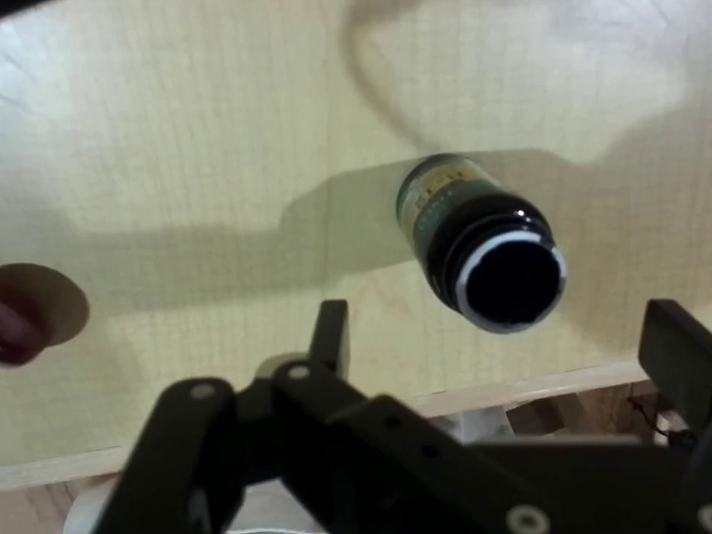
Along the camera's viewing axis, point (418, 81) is 0.23 meters out.
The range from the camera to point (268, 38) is 0.22 meters.
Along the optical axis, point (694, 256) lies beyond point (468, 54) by 0.05 meters.
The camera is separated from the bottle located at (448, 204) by 0.20 meters.
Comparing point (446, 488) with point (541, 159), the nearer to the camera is point (446, 488).
